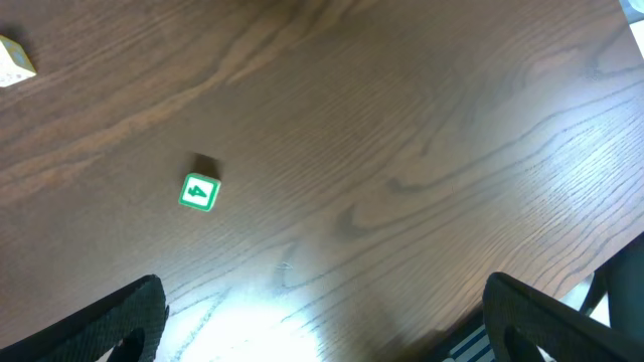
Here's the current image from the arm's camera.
> Can you tell how far point (392, 85) is from the camera?
(1) 14.7 inches
(2) 8.2 inches
(3) 4.6 inches
(4) 2.6 inches
(1)
> Tell me which of point (193, 256) and point (569, 226) is more distant from the lens.
(1) point (569, 226)
(2) point (193, 256)
(1)
> How much farther than point (86, 193) is point (429, 177) from the camera?
(1) 1.5 inches
(2) 2.8 inches
(2)
> Estimate depth: point (515, 59).
(1) 15.9 inches
(2) 34.5 inches
(1)
